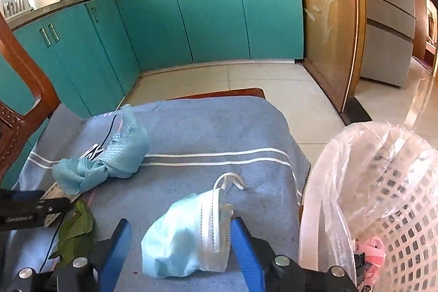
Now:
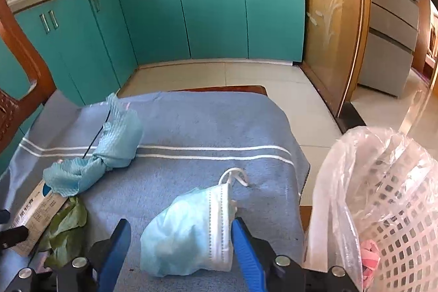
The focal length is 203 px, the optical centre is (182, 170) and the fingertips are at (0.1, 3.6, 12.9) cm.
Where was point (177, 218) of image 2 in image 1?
[173, 223]
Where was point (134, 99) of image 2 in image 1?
[136, 109]
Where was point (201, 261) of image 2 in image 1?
[197, 262]
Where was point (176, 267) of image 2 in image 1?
[175, 269]
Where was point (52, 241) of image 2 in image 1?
[61, 248]
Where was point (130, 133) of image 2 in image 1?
[136, 147]
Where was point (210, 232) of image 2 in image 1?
[201, 235]
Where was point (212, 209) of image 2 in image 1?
[203, 213]
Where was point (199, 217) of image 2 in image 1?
[193, 221]
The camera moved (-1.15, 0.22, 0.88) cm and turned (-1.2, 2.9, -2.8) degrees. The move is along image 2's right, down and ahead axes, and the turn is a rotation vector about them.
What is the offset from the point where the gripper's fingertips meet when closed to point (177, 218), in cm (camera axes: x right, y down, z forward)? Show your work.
In image 1: (173, 223)
Lens distortion: small
Corrected for the turn = (173, 223) rotated by (1.2, -2.9, 2.8) degrees = (160, 218)
Disparity in x = 160 - 177 = -17 px
Pixels from centre = 160 - 182 = -22 px
Depth = (focal length · move right - pixels from centre · move ahead) / disparity = (203 · (-1.15) - (-22) · 0.88) / (-17) = (-233.45 - (-19.36)) / (-17) = -214.09 / (-17) = 12.6 cm
Right of the camera = (x - centre x) · depth / focal length = (177 - 182) · 12.6 / 203 = -0.3 cm
Down from the camera = (y - centre y) · depth / focal length = (218 - 170) · 12.6 / 203 = 3.0 cm
From the fingertips = (right, down, depth) - fingertips = (-0.3, 3.0, 12.6) - (0.1, 3.6, 12.9) = (-0.4, -0.6, -0.3) cm
Between the fingers? yes
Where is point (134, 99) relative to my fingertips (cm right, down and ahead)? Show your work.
In image 1: (136, 109)
Lens distortion: small
Corrected for the turn = (136, 109) rotated by (1.2, -2.9, 2.8) degrees = (128, 101)
Disparity in x = 128 - 134 = -6 px, too small to triangulate
Estimated depth ≈ 30.8 cm
Right of the camera ≈ -7.8 cm
Down from the camera ≈ -11.5 cm
From the fingertips = (right, down, depth) - fingertips = (-7.8, -11.5, 30.8) - (0.1, 3.6, 12.9) = (-7.9, -15.1, 17.9) cm
Between the fingers? no
